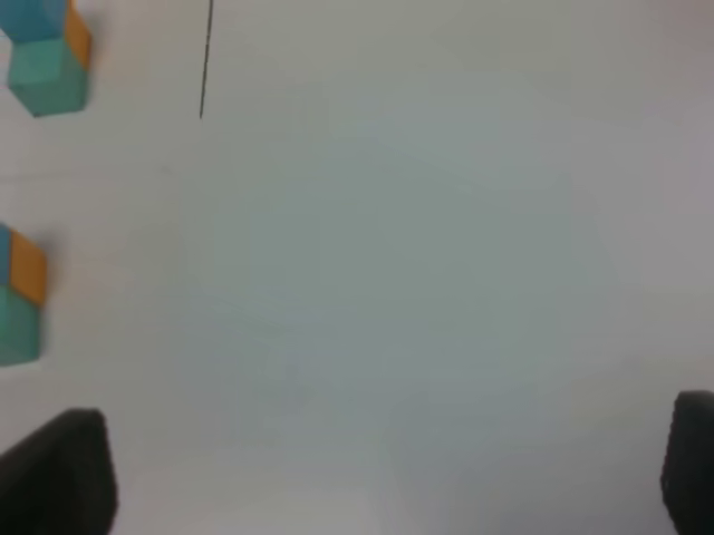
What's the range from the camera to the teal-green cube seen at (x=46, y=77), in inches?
18.3 inches

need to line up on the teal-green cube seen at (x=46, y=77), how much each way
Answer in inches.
left 8.4 inches; up 0.8 inches

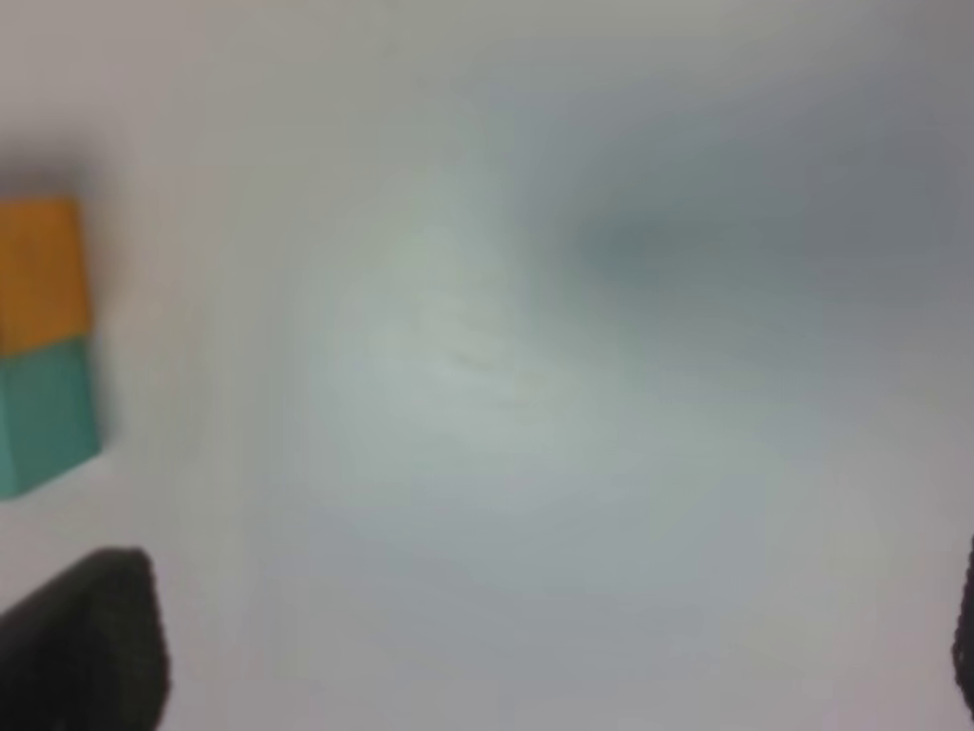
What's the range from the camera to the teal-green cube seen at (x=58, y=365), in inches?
10.6 inches

